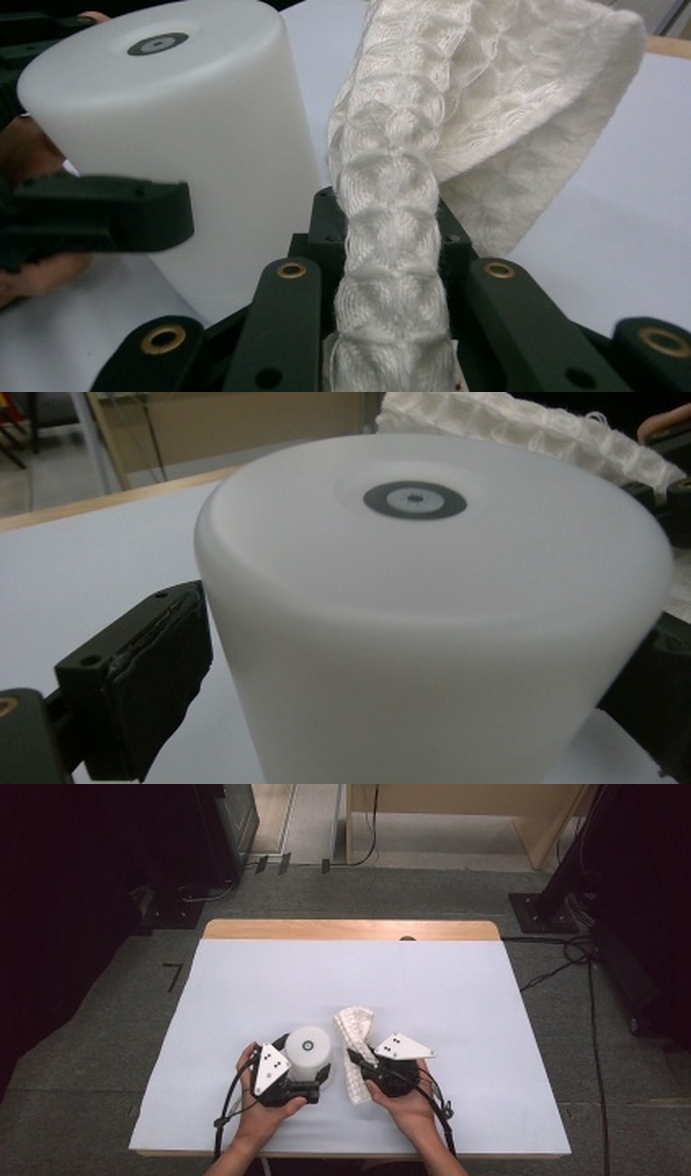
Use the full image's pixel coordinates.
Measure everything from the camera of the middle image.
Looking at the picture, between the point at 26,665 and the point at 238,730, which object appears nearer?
the point at 238,730

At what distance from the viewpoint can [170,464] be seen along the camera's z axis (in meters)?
1.445

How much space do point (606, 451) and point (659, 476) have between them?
0.057 ft

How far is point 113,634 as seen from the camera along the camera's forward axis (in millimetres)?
68

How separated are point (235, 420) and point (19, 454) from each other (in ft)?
7.010

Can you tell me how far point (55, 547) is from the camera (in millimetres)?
285

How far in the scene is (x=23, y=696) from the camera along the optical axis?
2.33 inches

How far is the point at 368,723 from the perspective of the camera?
51 mm

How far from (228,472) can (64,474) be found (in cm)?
248.7

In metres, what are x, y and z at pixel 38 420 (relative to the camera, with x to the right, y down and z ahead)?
(-2.200, -1.198, 2.518)

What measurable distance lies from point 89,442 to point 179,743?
5.196ft

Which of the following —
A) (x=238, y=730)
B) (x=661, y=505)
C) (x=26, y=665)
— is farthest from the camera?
(x=26, y=665)

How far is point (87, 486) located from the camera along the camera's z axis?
2088 millimetres

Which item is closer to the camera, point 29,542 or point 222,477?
point 29,542

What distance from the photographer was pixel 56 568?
10.36 inches

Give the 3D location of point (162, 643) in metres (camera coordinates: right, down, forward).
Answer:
(-0.037, 0.011, 0.071)

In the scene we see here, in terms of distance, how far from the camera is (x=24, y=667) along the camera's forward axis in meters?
0.190
